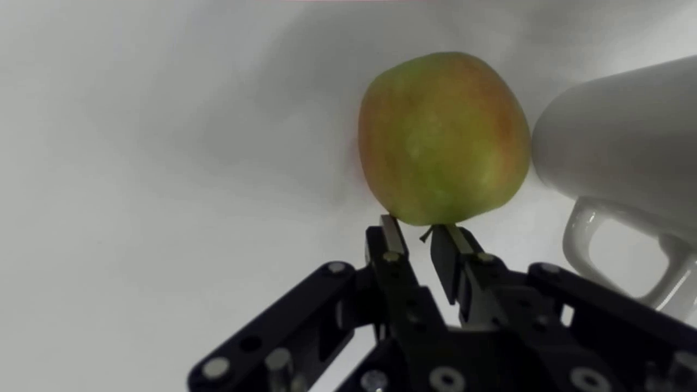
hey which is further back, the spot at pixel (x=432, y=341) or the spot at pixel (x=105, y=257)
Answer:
spot at pixel (x=105, y=257)
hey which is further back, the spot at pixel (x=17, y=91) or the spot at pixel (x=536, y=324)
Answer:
spot at pixel (x=17, y=91)
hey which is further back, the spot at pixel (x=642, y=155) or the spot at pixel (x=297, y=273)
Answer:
spot at pixel (x=297, y=273)
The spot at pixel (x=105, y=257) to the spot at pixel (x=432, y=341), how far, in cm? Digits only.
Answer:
16.0
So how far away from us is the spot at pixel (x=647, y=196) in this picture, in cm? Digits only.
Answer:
13.7
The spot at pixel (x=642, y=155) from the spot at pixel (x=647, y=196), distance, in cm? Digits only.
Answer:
1.6
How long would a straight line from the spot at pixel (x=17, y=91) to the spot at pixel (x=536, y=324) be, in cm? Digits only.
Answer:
20.4
